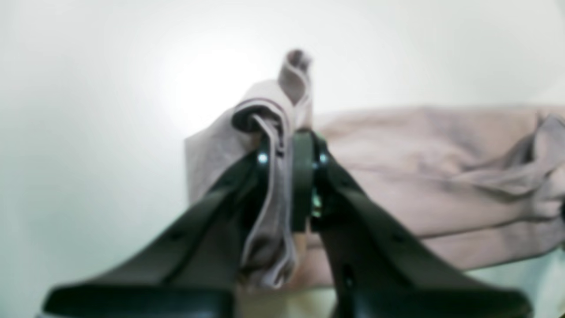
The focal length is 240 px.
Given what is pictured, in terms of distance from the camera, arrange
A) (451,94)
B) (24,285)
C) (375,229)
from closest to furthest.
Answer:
(375,229) < (24,285) < (451,94)

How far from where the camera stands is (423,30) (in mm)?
276

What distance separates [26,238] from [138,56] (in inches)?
6.47

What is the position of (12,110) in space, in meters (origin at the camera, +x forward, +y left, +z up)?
(0.183, 0.215, 0.040)

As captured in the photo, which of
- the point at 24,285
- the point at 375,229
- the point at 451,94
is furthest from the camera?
the point at 451,94

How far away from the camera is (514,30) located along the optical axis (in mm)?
304

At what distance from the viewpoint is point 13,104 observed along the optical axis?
0.602 feet

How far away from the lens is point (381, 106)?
24.6 centimetres

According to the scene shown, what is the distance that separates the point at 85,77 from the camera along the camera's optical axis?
0.197 meters

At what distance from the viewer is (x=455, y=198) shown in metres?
0.207

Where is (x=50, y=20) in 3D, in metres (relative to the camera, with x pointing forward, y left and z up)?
(0.201, 0.203, 0.121)

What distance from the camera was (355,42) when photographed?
0.257 metres

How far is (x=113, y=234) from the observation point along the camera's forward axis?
0.179m

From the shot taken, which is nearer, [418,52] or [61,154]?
[61,154]

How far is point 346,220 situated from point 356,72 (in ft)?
0.695

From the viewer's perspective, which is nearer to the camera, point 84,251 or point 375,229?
point 375,229

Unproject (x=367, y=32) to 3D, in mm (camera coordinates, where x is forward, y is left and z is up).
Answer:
(262, -88, 142)

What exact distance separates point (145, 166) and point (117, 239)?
5.8 cm

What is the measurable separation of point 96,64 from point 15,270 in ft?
0.547

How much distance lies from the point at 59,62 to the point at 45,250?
0.150 metres

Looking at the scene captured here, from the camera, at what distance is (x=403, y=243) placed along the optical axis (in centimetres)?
6.1

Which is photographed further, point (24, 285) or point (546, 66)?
point (546, 66)

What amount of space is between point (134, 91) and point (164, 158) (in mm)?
64
